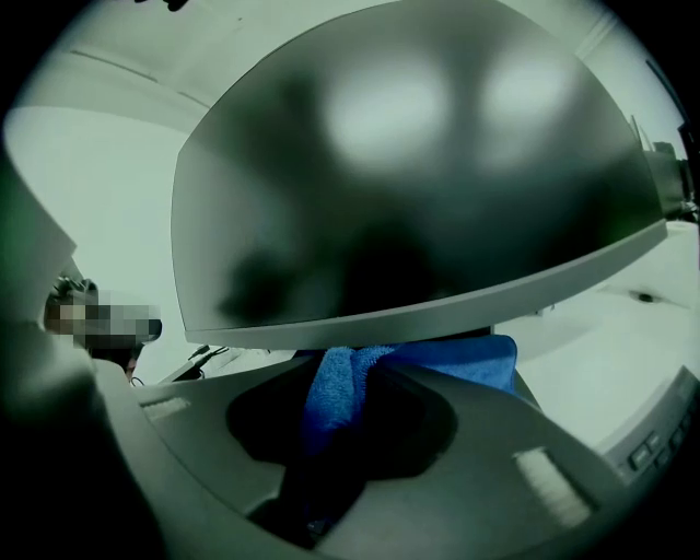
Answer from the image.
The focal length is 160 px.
Question: Find the depth of the monitor at (415,175).
Answer: approximately 70 mm

Question: Guess how far the point at (468,237) is from the lens.
Answer: approximately 70 mm

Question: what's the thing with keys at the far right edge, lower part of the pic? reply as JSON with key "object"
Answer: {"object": "keyboard"}

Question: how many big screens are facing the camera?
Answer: just one

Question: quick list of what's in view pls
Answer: monitor, blue cloth, part of a keyboard, a person in the background, white desk, gripper parts

